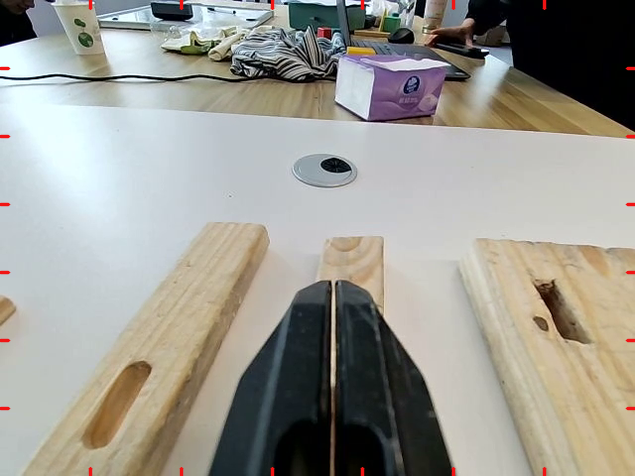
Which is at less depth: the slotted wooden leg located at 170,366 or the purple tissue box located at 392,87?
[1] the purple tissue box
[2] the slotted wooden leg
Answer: 2
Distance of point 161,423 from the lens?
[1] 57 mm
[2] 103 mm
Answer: 2
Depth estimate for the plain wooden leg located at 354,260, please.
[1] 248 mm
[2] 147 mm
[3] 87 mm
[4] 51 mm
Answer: 2
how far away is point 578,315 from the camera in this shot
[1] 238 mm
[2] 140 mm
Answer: 2
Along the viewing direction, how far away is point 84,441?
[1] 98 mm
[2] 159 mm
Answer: 1
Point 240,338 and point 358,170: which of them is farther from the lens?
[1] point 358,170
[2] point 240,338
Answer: 1
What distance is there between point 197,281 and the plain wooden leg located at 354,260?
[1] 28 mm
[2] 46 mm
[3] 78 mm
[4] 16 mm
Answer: 3
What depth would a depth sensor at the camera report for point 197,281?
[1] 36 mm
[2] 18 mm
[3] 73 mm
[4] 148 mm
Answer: 4
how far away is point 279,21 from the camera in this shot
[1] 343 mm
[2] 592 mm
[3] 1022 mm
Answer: 3
